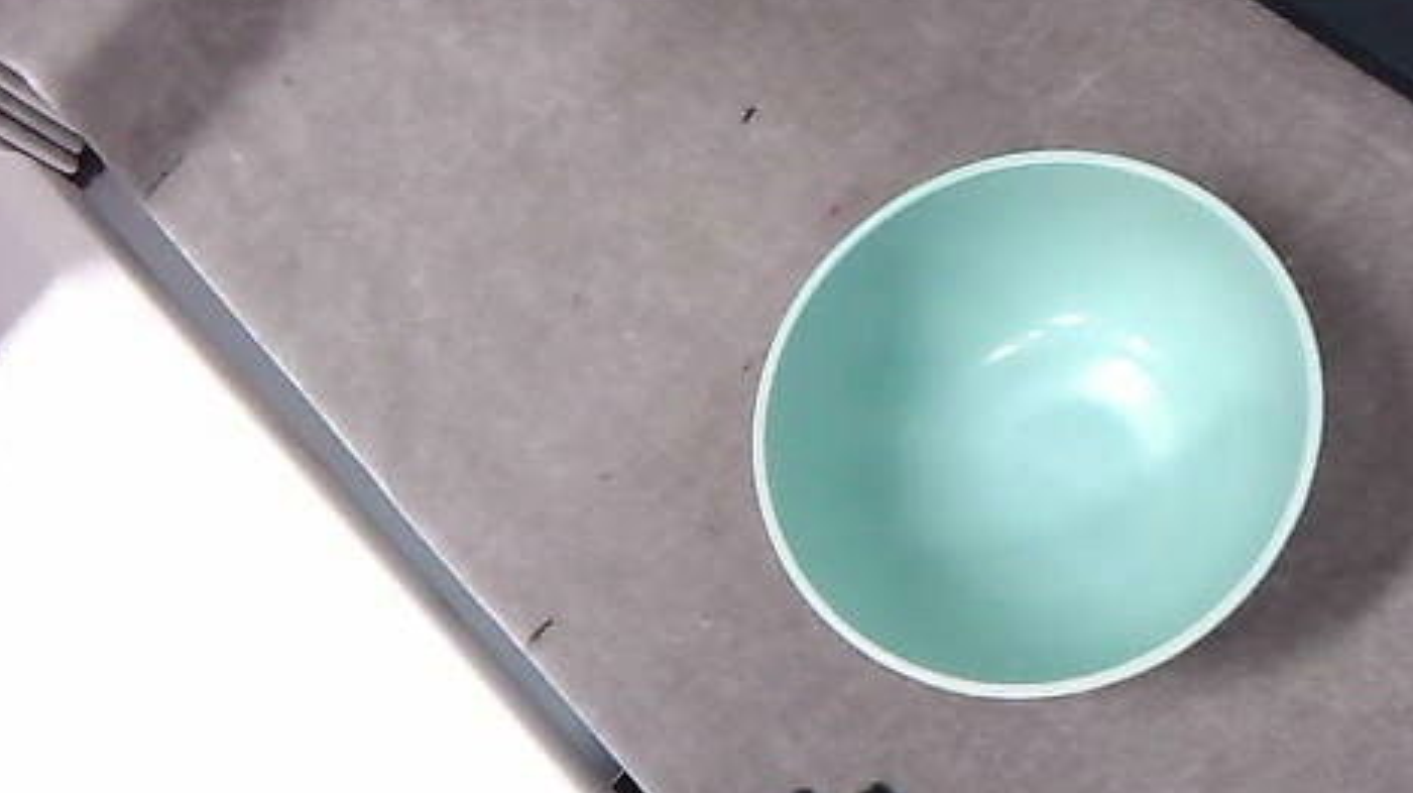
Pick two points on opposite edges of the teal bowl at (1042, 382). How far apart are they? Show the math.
Physical size ≈ 12.2 cm
Edge pixels: (754, 425), (1320, 425)
Size in pixels = 1320 - 754 = 566 px
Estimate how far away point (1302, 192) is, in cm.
33.6
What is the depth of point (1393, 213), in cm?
32.7
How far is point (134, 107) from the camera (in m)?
0.475
